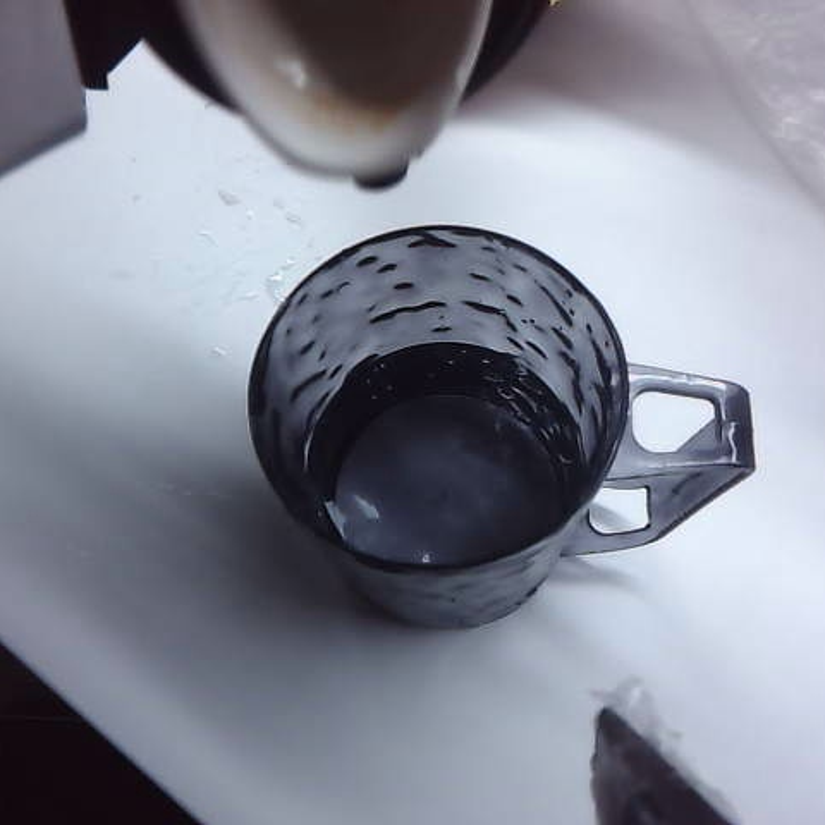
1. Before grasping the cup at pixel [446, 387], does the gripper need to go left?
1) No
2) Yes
1)
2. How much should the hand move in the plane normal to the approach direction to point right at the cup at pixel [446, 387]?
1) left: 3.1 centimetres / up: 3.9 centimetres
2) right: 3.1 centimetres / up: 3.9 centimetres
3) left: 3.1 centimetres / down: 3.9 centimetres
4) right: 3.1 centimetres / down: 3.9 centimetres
4)
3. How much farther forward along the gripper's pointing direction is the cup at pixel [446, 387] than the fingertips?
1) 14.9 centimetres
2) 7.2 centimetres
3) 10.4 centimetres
1)
